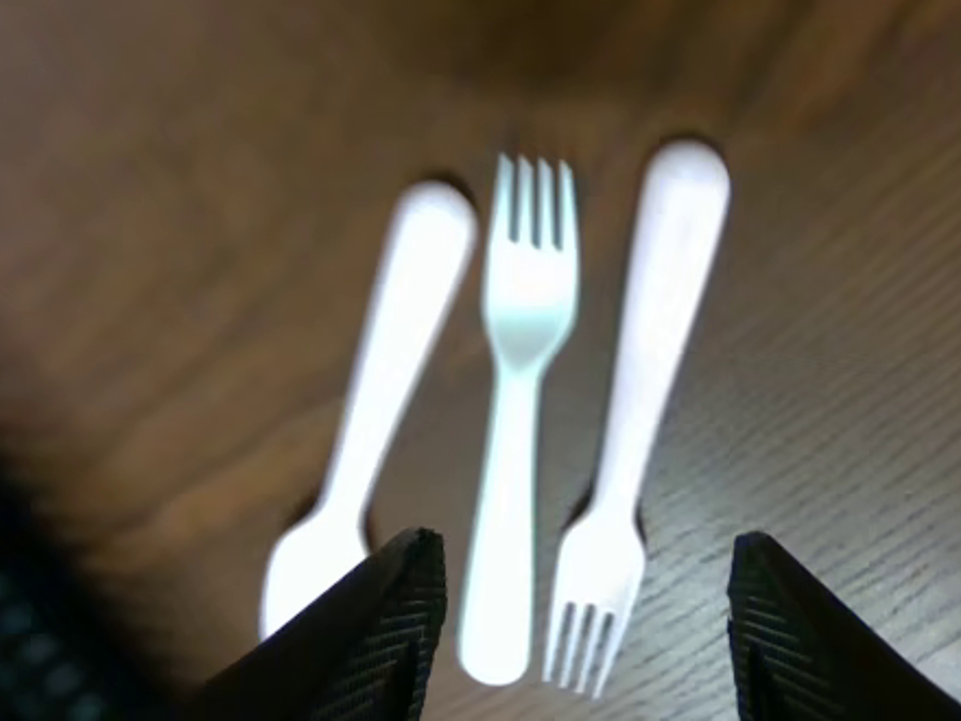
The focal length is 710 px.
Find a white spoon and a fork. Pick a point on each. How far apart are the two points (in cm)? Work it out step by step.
White spoon: at (319, 549), depth ≈ 22.6 cm
Fork: at (601, 560), depth ≈ 21.3 cm
Offset across the image ≈ 9.0 cm
Depth offset = 22.6 - 21.3 = 1.3 cm
Distance = √(offset across the image² + depth offset²) = √(9.0² + 1.3²) = 9.1 cm
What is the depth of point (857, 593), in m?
0.203
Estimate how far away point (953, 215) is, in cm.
18.1
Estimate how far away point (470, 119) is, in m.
0.196
